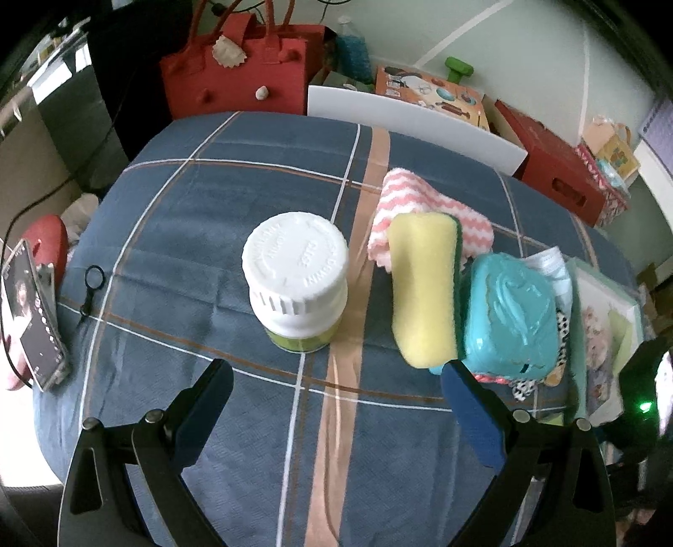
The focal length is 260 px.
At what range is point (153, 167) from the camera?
9.96 inches

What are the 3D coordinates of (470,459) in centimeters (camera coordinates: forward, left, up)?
(16.3, -11.5, -14.5)

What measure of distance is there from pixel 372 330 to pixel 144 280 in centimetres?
21.3

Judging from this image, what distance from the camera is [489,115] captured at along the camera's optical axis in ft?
1.49

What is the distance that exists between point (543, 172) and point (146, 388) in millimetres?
725

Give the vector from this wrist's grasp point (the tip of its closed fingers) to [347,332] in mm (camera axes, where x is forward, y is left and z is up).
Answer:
(72, -10, 1)

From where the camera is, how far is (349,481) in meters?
0.15

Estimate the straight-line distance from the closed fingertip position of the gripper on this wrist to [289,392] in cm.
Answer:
7.2

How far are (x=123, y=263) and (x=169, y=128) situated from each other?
279 mm

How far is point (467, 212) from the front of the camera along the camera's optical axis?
0.760ft

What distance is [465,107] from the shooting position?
1.217 feet

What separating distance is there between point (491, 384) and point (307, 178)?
0.28m

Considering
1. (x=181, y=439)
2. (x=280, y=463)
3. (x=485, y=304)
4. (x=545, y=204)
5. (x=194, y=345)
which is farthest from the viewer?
(x=545, y=204)

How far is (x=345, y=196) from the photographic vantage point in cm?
25.8

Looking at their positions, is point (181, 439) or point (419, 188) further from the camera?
point (419, 188)

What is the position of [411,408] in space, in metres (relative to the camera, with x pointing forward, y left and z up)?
(0.181, -0.059, -0.093)

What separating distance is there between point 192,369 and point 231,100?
0.45 metres

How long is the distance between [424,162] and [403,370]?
0.27m

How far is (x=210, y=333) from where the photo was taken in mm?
189

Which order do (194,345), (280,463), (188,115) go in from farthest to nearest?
(188,115) > (194,345) > (280,463)

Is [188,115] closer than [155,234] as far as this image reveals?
No

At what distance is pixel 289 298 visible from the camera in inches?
4.23

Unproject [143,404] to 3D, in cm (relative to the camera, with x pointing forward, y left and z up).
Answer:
(15.4, 15.8, -9.4)

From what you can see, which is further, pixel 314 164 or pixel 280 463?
pixel 314 164

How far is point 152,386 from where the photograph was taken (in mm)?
162

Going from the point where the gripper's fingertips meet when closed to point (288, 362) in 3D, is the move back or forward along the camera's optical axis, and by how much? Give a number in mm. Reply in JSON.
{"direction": "forward", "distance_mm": 57}

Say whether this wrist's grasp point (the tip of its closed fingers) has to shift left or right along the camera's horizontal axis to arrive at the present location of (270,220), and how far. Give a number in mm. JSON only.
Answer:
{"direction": "left", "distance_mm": 32}
